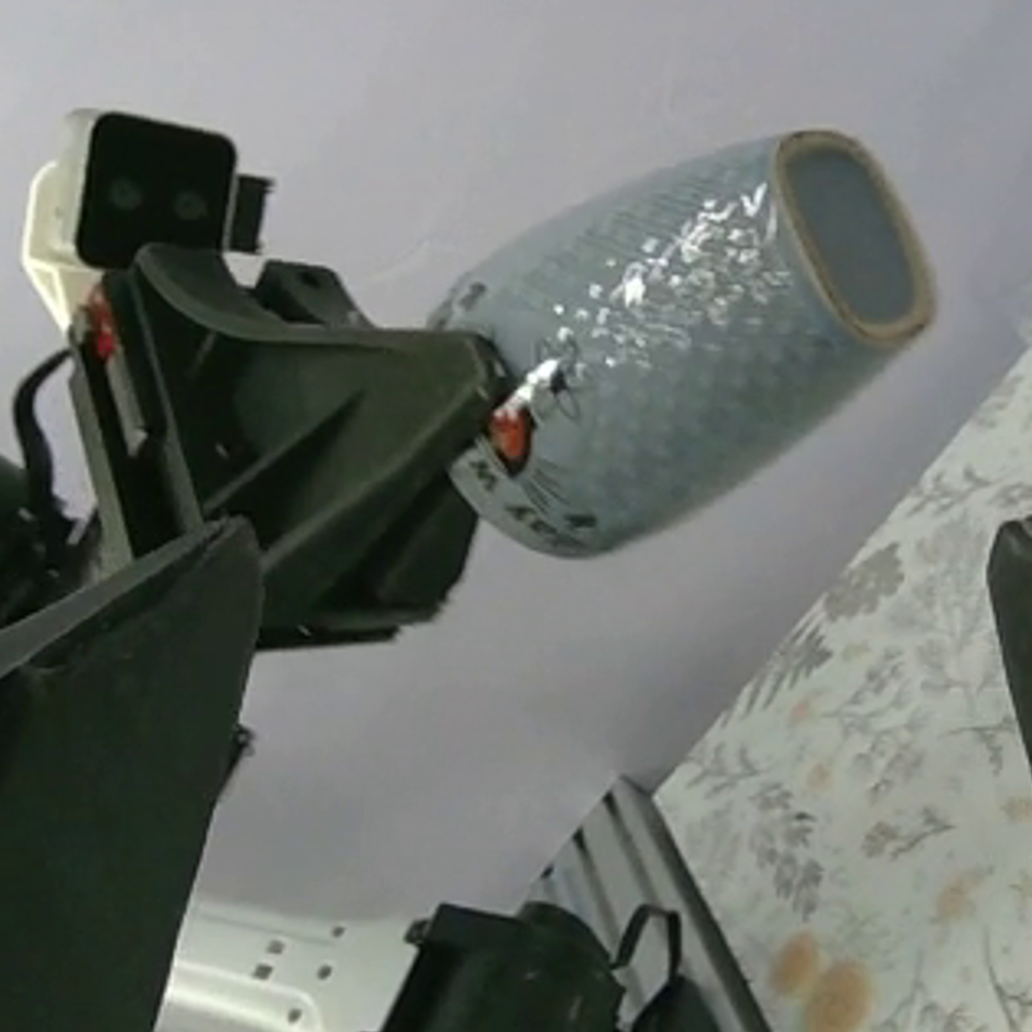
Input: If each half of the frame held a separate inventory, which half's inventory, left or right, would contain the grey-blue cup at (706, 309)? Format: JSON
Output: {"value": "right"}
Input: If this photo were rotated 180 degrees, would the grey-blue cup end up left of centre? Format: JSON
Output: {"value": "yes"}
